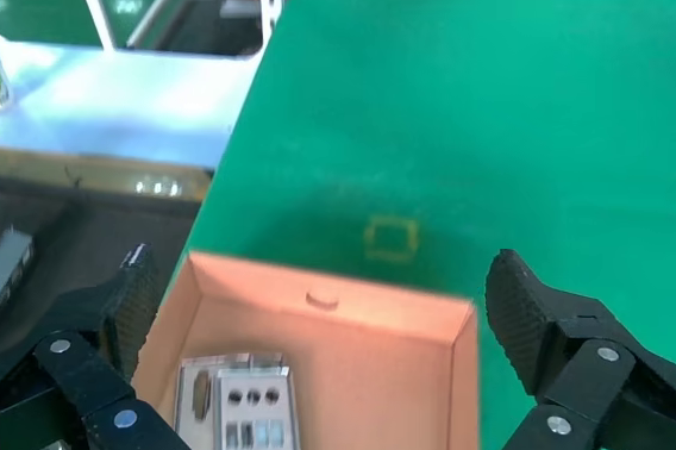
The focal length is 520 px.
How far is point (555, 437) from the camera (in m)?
0.083
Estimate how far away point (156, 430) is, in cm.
8.4
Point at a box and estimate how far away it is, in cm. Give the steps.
Location: (375, 342)
Endpoints: (302, 447), (333, 276)
Size in the image = √((333 − 302)² + (447 − 276)²) = 174 px
Real size ≈ 10.0 cm
Depth = focal length × real size / size in the image = 520 × 10.0 / 174 = 29.9 cm
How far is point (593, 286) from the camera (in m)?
0.354
